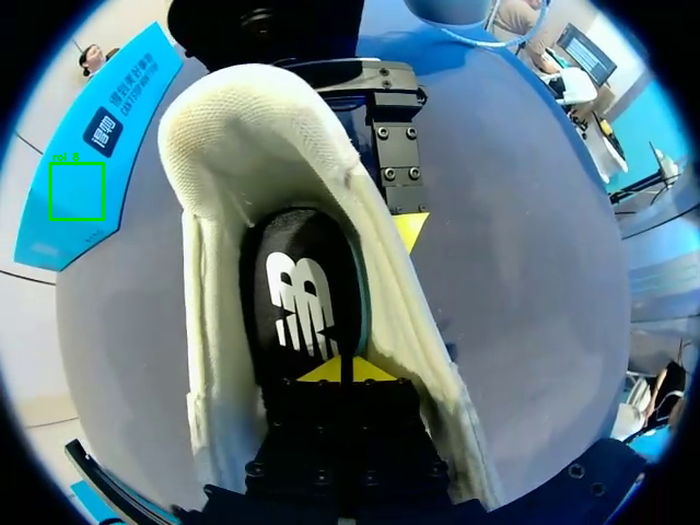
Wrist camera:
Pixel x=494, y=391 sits 5.1 in from the camera.
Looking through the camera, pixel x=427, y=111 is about 6.7 in away.
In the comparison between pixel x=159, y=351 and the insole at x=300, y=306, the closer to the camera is the insole at x=300, y=306.
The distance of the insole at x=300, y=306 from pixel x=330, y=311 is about 0.6 in.
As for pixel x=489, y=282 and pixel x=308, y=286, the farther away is pixel x=489, y=282.
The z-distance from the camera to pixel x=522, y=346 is 5.3 in.
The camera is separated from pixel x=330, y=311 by 4.2 in.
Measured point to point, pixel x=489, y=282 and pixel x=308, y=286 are 4.9 in apart.
